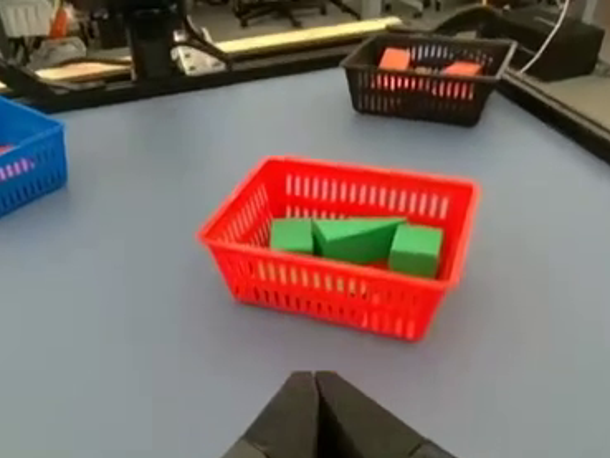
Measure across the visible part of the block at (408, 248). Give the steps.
Real size ≈ 2.8 cm
Endpoints: (392, 245), (438, 254)
Size in the image = √((438 − 392)² + (254 − 245)²) = 47 px
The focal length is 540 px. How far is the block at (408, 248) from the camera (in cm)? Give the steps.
Depth = focal length × real size / size in the image = 540 × 2.8 / 47 = 32.2 cm
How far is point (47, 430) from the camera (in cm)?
29.2
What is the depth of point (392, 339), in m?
0.322
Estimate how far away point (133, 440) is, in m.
0.283
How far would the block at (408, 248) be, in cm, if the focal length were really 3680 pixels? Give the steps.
Depth = focal length × real size / size in the image = 3680 × 2.8 / 47 = 219.2 cm
